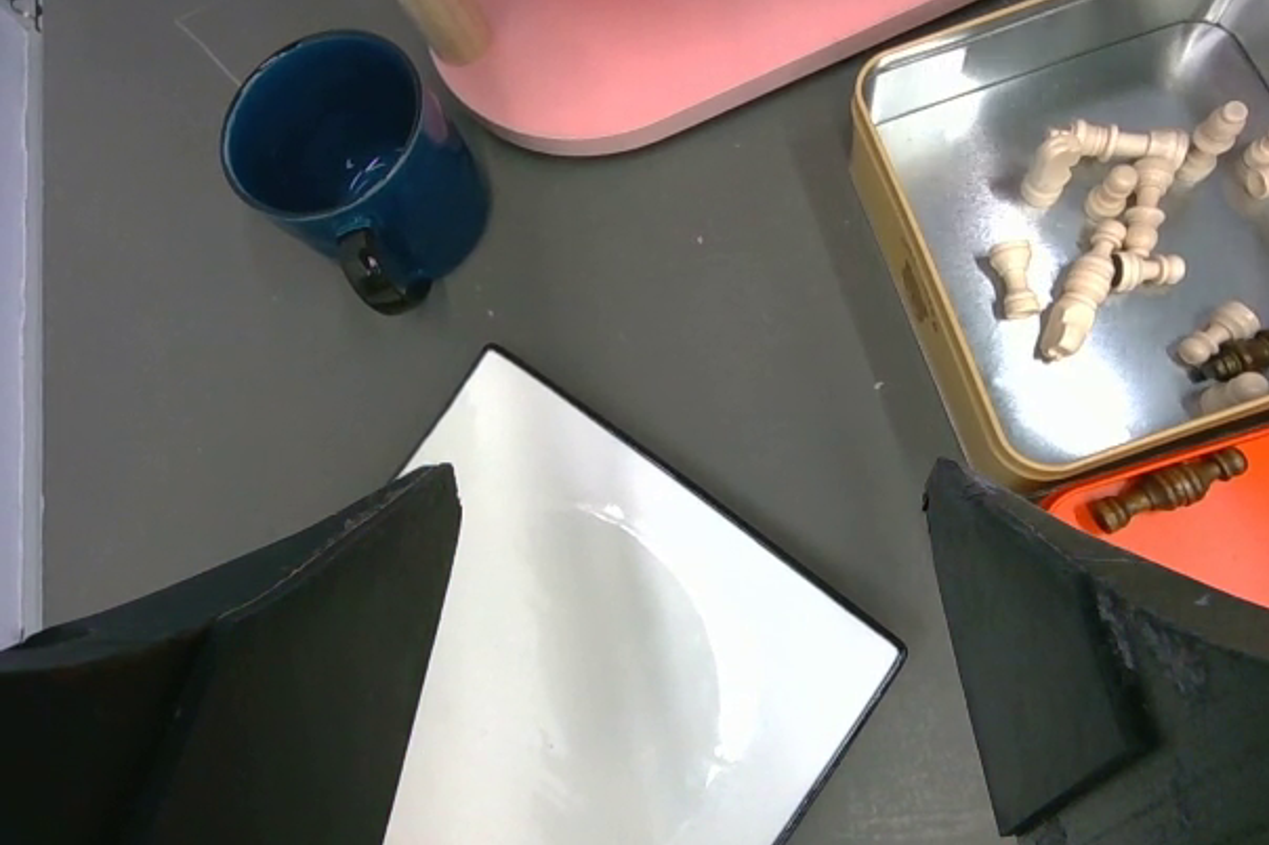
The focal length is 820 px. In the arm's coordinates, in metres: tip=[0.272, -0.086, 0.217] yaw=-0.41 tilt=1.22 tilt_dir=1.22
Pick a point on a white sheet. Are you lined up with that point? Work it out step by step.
White sheet: at (612, 696)
Spot straight below the gripper: (762, 584)
Gap right in the image ~ -0.060 m
Gap up in the image ~ -0.042 m
Image right, in the arm's axes = (cos(yaw), sin(yaw)) = (cos(-0.41), sin(-0.41)) = (0.917, -0.399)
Image up, in the arm's axes = (-sin(yaw), cos(yaw)) = (0.399, 0.917)
Move = gap right * image right + gap up * image up = -0.060 * (0.917, -0.399) + (-0.042) * (0.399, 0.917) = (-0.072, -0.015) m
Goal = tip + move = (0.272, -0.086) + (-0.072, -0.015) = (0.200, -0.101) m
Length of the move = sqrt((-0.072)**2 + (-0.015)**2) = 0.074 m
Lined up (within 0.02 m)? 0.074 >= 0.02, so no
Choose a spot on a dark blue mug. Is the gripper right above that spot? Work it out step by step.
Dark blue mug: at (347, 150)
Spot straight below the gripper: (762, 584)
Gap right in the image ~ -0.190 m
Gap up in the image ~ 0.200 m
Image right, in the arm's axes = (cos(yaw), sin(yaw)) = (cos(-0.41), sin(-0.41)) = (0.917, -0.399)
Image up, in the arm's axes = (-sin(yaw), cos(yaw)) = (0.399, 0.917)
Move = gap right * image right + gap up * image up = -0.190 * (0.917, -0.399) + 0.200 * (0.399, 0.917) = (-0.094, 0.259) m
Goal = tip + move = (0.272, -0.086) + (-0.094, 0.259) = (0.178, 0.173) m
Length of the move = sqrt((-0.094)**2 + 0.259**2) = 0.276 m
Lined up (within 0.02 m)? 0.276 >= 0.02, so no
